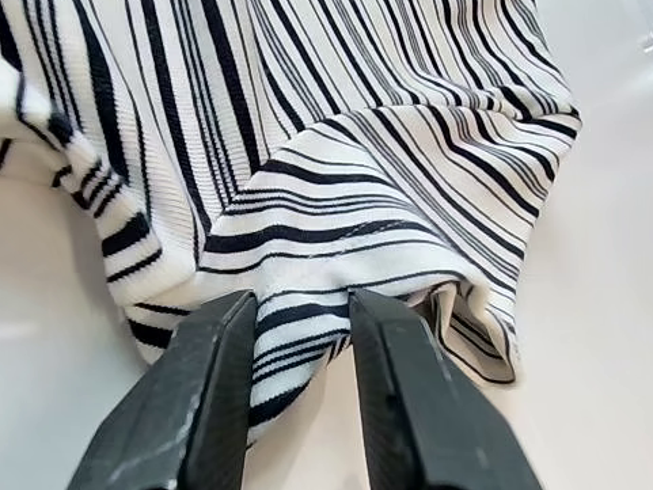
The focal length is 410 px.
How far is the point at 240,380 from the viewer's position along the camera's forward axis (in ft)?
0.262

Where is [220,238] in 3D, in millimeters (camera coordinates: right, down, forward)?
(-28, -2, 108)

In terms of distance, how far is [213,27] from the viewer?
0.139 meters

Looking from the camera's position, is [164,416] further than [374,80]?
No

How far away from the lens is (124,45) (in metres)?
0.114

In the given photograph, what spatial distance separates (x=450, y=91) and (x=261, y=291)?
0.458 ft

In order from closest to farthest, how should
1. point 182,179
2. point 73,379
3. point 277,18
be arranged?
point 73,379
point 182,179
point 277,18

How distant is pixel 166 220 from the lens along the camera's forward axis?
99 millimetres

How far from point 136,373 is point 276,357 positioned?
0.031 meters

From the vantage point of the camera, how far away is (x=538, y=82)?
234mm

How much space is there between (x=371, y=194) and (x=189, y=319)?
0.071 meters

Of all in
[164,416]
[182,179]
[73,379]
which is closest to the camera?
[164,416]

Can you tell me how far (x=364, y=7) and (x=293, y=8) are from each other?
1.63 inches

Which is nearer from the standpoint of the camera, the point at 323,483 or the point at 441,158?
the point at 323,483

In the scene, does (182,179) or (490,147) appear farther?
(490,147)

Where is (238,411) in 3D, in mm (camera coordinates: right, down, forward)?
(-17, 32, 77)

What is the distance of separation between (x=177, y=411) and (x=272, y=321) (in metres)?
0.041

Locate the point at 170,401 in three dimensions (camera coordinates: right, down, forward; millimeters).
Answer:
(-23, 23, 59)

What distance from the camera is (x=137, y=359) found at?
0.290 feet

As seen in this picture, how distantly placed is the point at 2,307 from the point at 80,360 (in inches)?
0.71

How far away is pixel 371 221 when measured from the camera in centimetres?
12.2

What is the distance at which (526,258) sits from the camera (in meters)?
0.188

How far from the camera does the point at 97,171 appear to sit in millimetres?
88
